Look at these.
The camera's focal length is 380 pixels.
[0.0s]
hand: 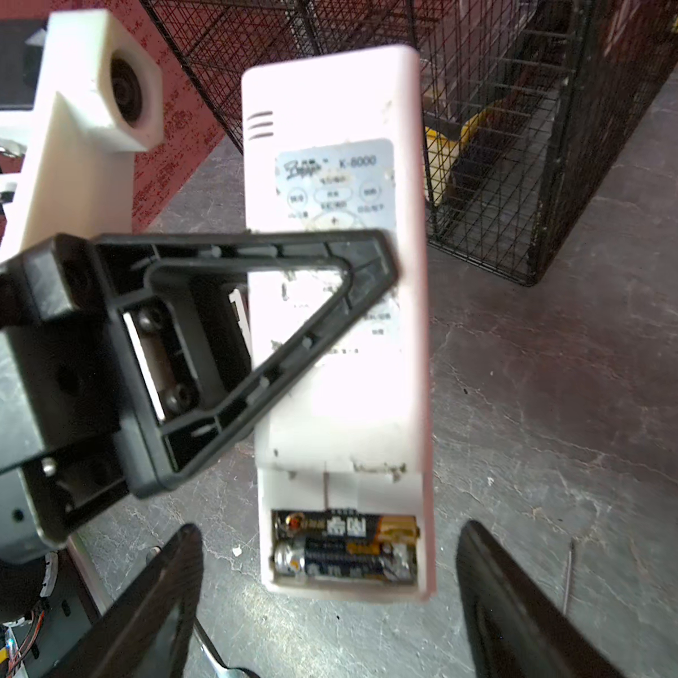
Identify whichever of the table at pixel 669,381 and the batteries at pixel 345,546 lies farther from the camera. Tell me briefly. The table is more distant.
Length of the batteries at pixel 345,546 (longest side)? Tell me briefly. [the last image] Roughly 44 mm at its longest.
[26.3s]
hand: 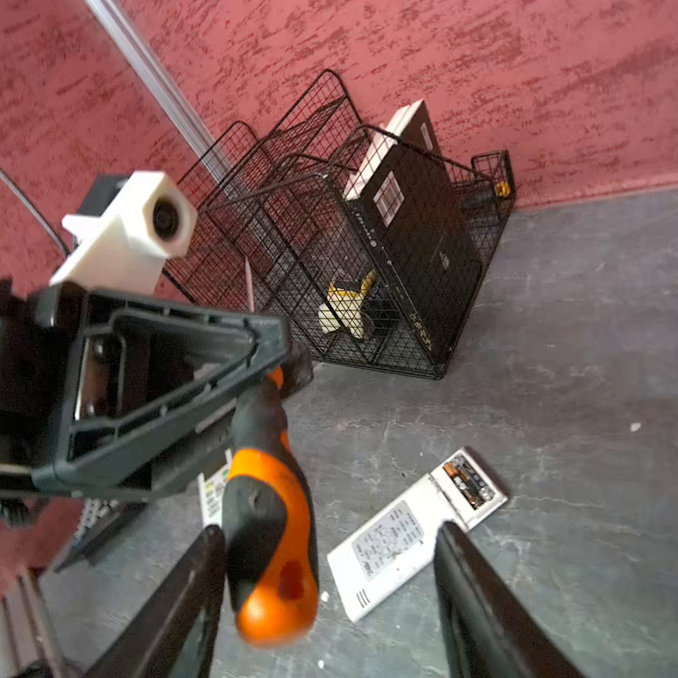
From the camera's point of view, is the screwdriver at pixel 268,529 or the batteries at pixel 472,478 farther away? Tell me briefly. The batteries is farther.
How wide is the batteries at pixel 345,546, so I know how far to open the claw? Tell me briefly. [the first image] Approximately 21 mm.
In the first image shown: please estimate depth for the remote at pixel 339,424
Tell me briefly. Roughly 111 mm from the viewpoint.
